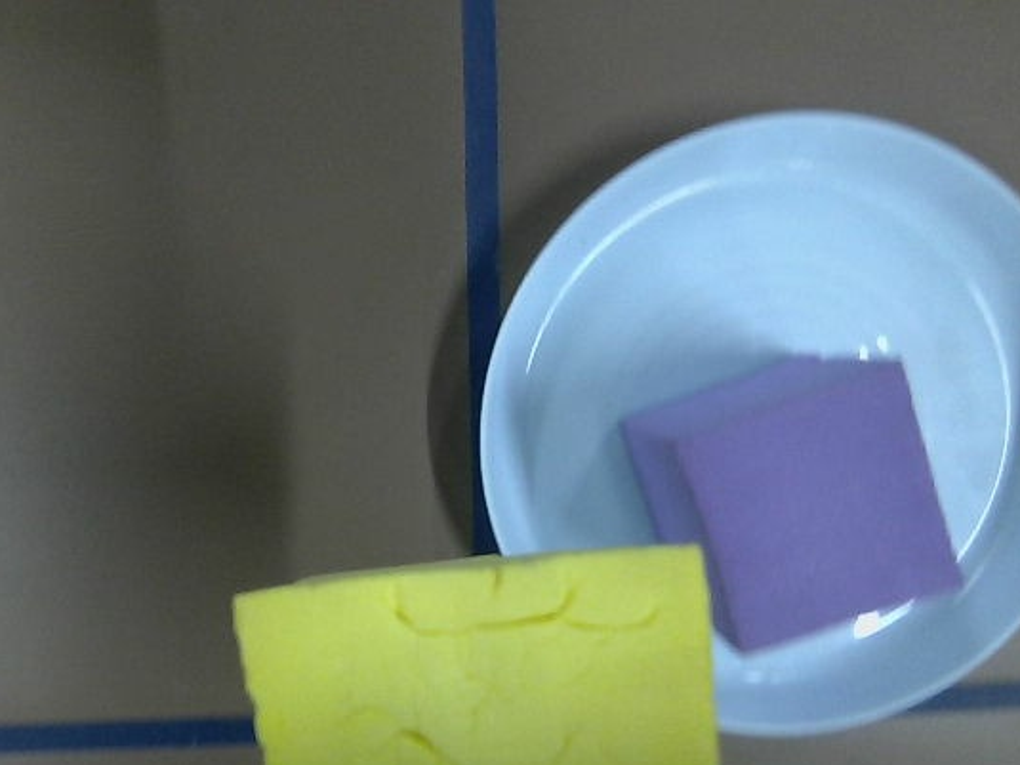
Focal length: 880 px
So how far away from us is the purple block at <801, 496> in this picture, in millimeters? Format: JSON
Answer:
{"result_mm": 232}
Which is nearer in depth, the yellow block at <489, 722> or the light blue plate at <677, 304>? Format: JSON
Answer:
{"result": "yellow block"}
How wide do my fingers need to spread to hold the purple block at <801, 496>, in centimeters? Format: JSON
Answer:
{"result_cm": 7.4}
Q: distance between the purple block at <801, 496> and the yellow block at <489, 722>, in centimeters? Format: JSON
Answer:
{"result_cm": 15.3}
